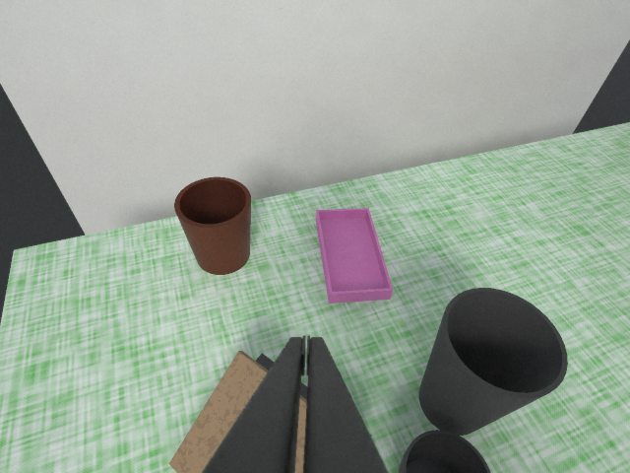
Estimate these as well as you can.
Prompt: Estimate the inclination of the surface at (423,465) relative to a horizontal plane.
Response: 0°

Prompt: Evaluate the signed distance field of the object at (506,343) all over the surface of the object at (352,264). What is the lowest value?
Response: 0.076 m

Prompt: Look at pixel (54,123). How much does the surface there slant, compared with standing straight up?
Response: 0°

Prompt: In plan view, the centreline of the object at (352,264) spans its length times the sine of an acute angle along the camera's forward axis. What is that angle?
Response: 84°

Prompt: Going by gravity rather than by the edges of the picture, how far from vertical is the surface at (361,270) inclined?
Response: 90°

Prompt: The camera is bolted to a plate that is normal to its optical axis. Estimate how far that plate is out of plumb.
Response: 47°

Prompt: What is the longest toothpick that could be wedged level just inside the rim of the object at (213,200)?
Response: 0.059 m

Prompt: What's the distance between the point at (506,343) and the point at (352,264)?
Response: 0.166 m

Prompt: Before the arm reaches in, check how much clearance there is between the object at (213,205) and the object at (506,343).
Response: 0.185 m

